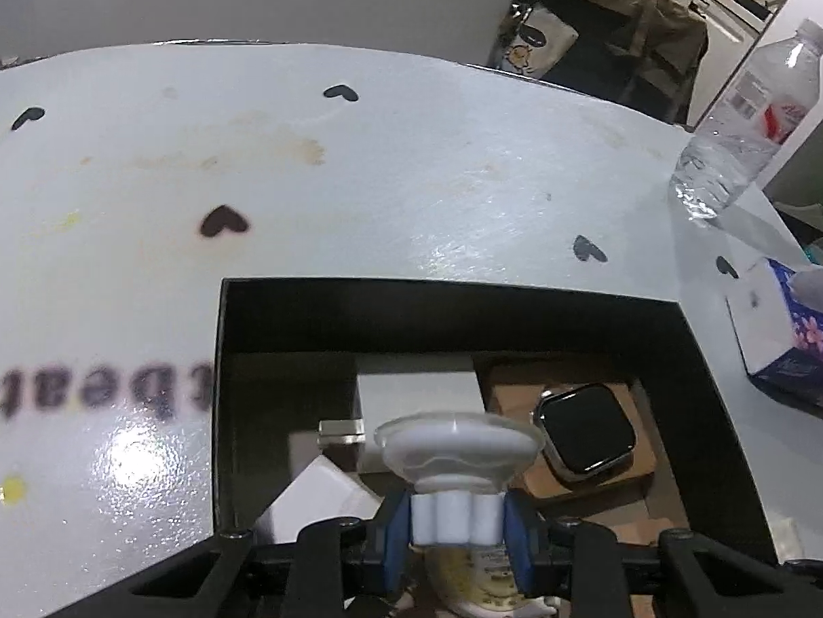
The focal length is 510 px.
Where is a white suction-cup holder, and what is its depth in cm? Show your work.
Position in the image: (456, 461)
Endpoints: (458, 544), (459, 413)
Size in pixels = √((459 − 458)² + (544 − 413)²) = 131 px
True size ≈ 3.7 cm
Distance = focal length × true size ÷ size in pixels = 510 × 3.7 ÷ 131 = 14.4 cm
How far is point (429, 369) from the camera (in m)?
0.205
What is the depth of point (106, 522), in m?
0.158
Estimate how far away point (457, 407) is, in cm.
20.0
